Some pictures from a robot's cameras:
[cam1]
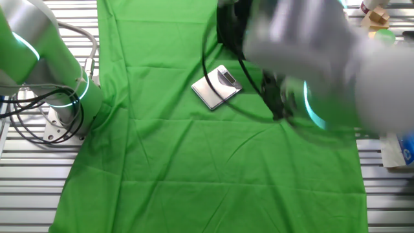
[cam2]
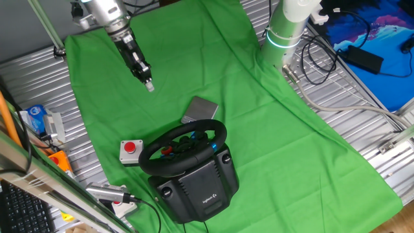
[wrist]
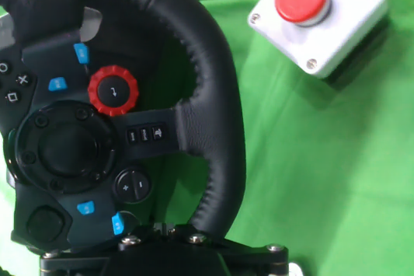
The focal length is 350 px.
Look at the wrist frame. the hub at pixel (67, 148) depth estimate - 0.254 meters.
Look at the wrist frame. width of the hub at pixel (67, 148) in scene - 0.071 meters.
